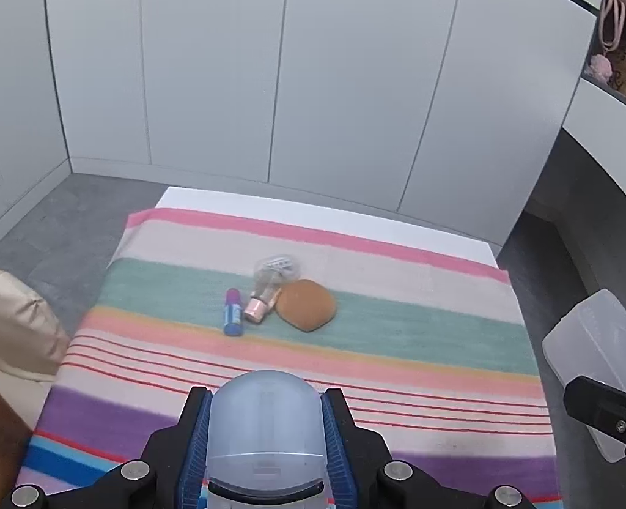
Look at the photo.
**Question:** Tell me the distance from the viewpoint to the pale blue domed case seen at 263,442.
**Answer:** 9.2 cm

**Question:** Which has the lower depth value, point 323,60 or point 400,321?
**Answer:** point 400,321

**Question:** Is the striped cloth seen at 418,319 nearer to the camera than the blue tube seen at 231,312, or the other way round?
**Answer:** the blue tube

